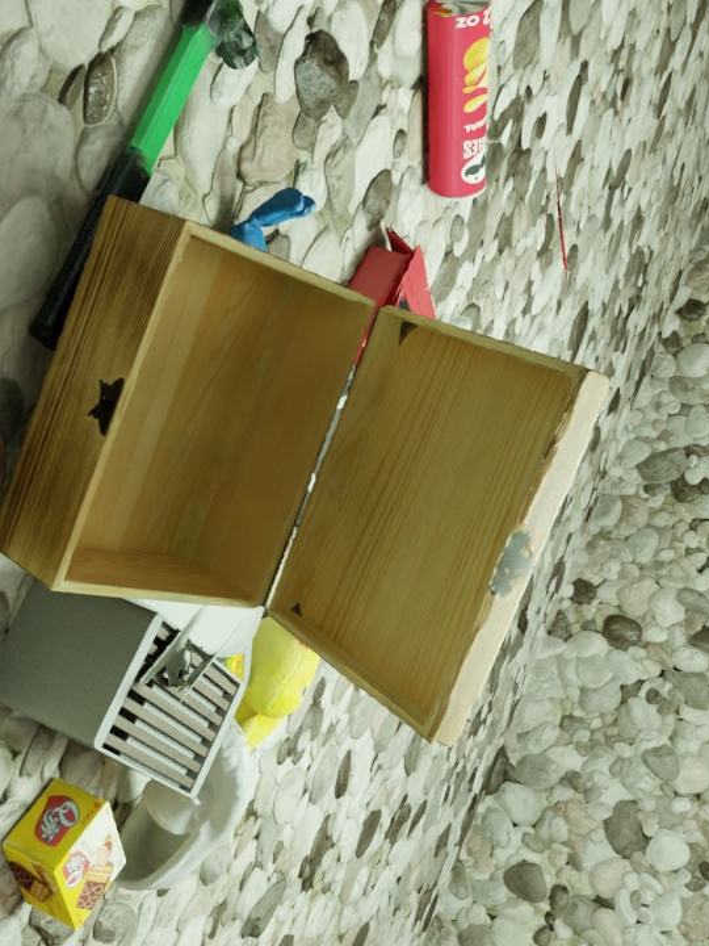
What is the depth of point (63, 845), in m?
1.070
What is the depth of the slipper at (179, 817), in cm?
119.7
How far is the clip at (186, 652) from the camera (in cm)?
97.7
